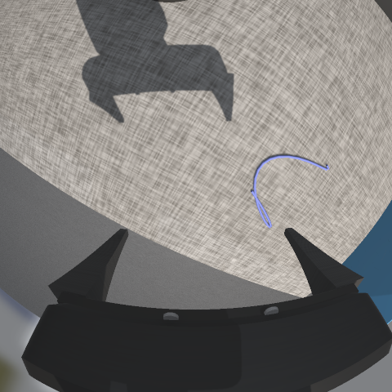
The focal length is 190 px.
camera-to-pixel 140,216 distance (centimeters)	23.4
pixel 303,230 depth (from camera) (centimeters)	24.5
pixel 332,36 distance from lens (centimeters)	13.0
